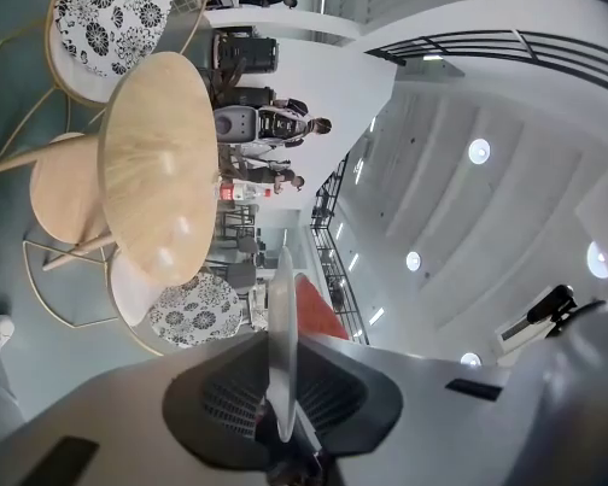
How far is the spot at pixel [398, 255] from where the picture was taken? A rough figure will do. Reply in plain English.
Maybe 5.4 m.
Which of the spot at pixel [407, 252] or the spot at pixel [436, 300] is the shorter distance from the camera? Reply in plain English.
That's the spot at pixel [436, 300].
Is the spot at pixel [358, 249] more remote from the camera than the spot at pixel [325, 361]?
Yes
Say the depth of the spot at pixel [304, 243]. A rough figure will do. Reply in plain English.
Roughly 5.7 m.
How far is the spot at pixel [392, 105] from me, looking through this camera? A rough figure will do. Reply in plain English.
Depth: 4.4 m.
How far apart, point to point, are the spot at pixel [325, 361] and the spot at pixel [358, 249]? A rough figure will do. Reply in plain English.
About 6.6 m apart.
